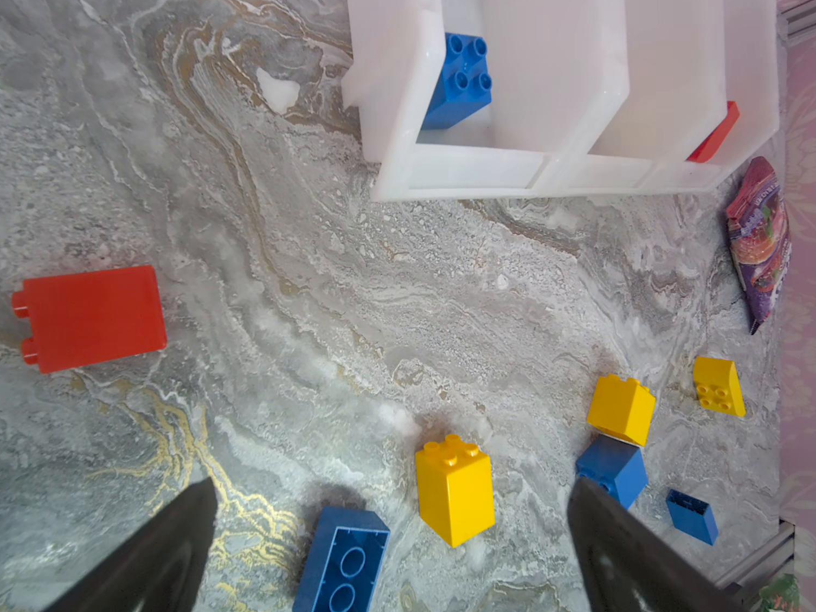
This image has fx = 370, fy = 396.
(1) To get the tool pointing straight at the small red square plastic brick at (x=97, y=318), which way do I go and by how much?
Solution: You point straight at the small red square plastic brick at (x=97, y=318) after moving 10.8 cm left and 1.8 cm up.
(2) Estimate depth: the yellow lego at (x=455, y=474).
Solution: The yellow lego at (x=455, y=474) lies at roughly 19.8 cm from the camera.
(3) Along the gripper's pointing direction, how far is the fingertip plane from the small red square plastic brick at (x=97, y=318)?
Solution: Counting only the direction the gripper points, the small red square plastic brick at (x=97, y=318) is ahead of the jaw tips by 5.7 cm.
(4) Would the gripper have to move left or right to meet the yellow lego at (x=455, y=474)?
Solution: Relative to the gripper, the yellow lego at (x=455, y=474) is on the right.
